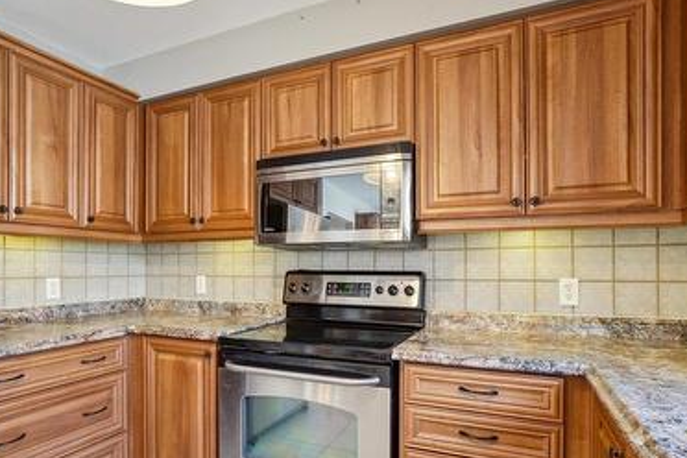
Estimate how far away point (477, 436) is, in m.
1.423
